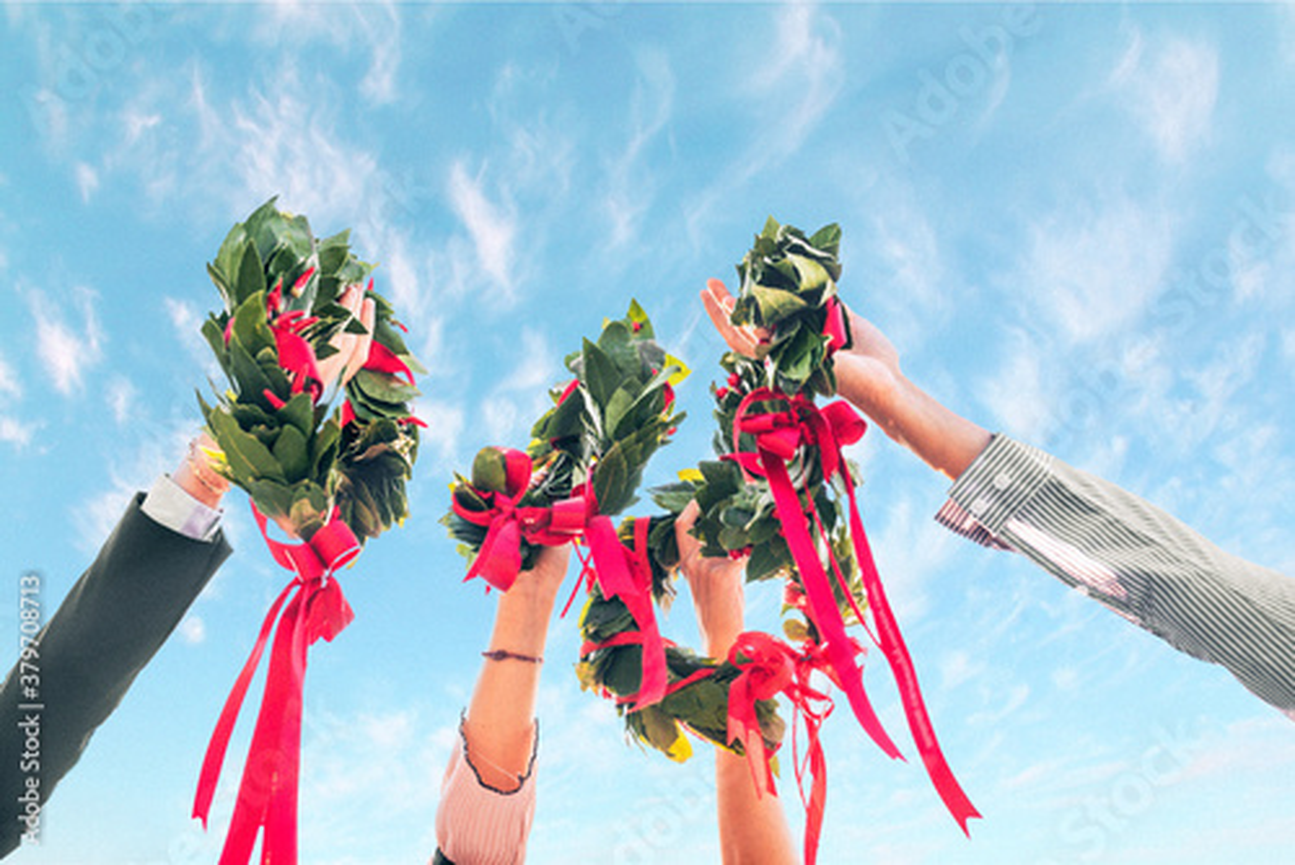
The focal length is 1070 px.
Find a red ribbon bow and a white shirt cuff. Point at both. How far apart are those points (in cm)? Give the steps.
Red ribbon bow: pixel (814, 576), depth ≈ 101.3 cm
White shirt cuff: pixel (180, 511), depth ≈ 97.1 cm
Difference in the image plane ≈ 58.4 cm
Depth difference = 101.3 - 97.1 = 4.2 cm
Straight-line distance = √(difference in the image plane² + depth difference²) = √(58.4² + 4.2²) = 58.6 cm
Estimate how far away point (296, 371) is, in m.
0.944
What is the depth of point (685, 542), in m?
1.236
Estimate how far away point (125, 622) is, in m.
0.949
